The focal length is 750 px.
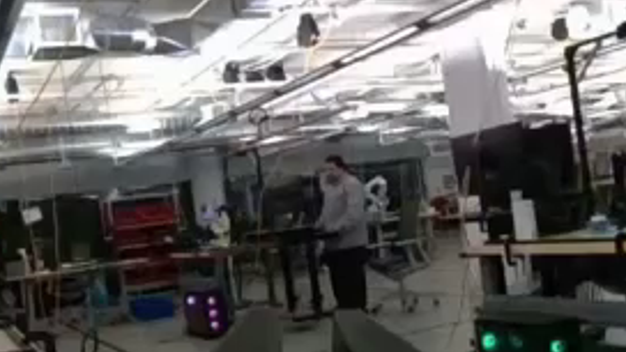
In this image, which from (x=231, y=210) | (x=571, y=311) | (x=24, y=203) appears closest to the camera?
(x=571, y=311)

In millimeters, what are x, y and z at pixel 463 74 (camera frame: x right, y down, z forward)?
(1086, -737, 5654)

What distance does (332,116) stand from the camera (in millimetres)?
6146

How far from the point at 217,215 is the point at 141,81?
4.037ft

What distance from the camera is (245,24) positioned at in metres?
5.600

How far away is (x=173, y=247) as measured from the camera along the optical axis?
5.965 m

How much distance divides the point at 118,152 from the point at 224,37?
125.6 cm

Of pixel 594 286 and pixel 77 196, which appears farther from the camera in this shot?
pixel 77 196

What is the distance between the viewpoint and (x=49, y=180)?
569.0cm

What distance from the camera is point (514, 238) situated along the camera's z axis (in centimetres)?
391.5

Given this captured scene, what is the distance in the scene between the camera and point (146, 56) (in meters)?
5.548

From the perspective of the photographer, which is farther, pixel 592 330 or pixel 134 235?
pixel 134 235

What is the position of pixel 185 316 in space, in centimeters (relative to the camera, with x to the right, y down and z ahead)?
(-106.3, 115.8, 604.5)

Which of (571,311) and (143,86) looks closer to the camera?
(571,311)

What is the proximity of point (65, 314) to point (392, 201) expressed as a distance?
2.769m

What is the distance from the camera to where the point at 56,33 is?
492.7 cm

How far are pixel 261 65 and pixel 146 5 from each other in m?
1.117

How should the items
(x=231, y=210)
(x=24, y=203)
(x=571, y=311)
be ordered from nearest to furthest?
(x=571, y=311) → (x=24, y=203) → (x=231, y=210)

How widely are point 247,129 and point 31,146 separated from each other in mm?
1715

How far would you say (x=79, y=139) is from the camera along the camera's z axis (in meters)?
5.770

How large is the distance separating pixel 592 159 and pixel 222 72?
292.2cm

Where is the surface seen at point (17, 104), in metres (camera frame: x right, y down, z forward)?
(-2.281, -0.550, 5.583)

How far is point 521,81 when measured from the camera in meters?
5.634
